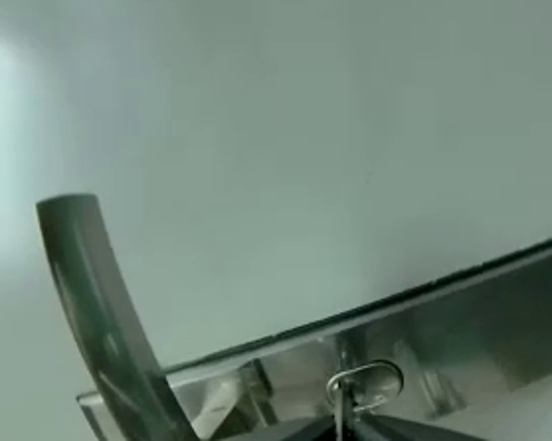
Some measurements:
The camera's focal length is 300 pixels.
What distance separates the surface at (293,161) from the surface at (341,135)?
27 mm.

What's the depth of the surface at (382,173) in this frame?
143 mm.

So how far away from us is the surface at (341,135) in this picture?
147 mm.

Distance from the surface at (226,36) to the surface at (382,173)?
115 mm.

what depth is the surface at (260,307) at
158 mm.

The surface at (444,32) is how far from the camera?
134 mm.

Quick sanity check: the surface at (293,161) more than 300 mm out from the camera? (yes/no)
No.

